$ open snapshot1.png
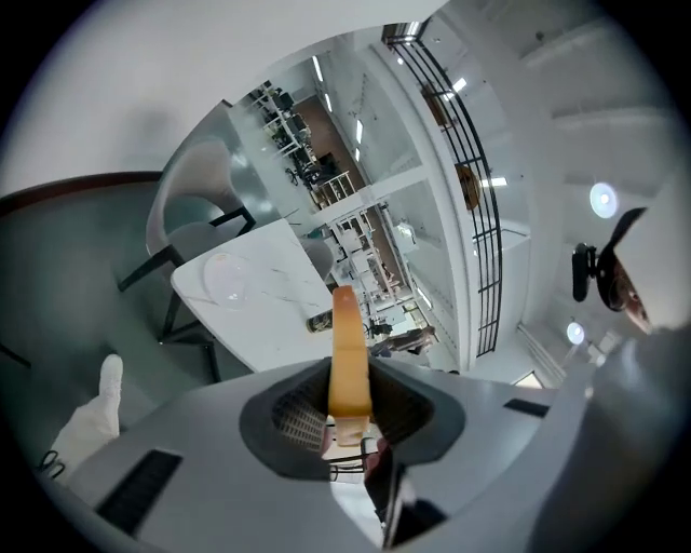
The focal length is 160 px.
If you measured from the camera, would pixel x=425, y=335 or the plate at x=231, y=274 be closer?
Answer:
The plate at x=231, y=274 sits closer.
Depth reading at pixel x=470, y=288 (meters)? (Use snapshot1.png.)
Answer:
I'd say 2.70 meters.
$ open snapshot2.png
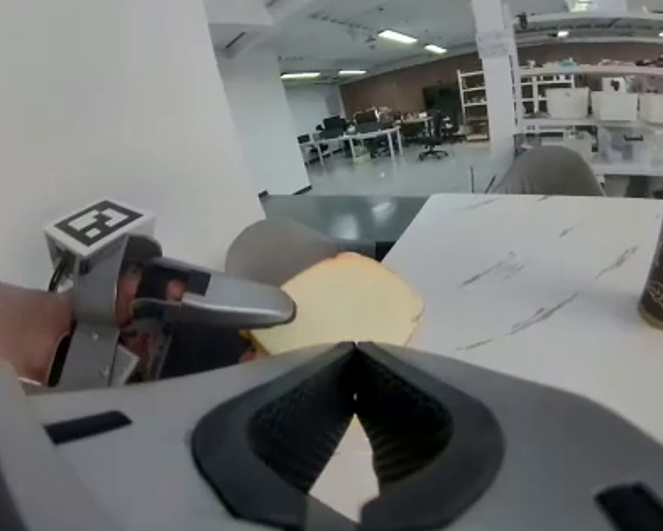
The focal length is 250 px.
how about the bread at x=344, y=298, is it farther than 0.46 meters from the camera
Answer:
No.
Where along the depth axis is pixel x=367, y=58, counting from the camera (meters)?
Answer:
I'd estimate 4.39 meters.
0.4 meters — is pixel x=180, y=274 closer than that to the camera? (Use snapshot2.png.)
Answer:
Yes.
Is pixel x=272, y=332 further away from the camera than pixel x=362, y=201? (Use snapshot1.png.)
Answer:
No.
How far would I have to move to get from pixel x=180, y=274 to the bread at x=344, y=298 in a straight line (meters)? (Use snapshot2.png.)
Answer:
Around 0.13 meters.
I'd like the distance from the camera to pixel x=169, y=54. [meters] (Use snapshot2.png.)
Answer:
It's 0.69 meters away.
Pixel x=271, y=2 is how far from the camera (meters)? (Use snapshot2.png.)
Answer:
That's 2.11 meters.
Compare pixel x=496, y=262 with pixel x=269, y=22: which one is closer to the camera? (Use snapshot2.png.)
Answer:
The nearer one is pixel x=496, y=262.
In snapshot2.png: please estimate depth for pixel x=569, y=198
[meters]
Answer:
Roughly 0.45 meters from the viewpoint.
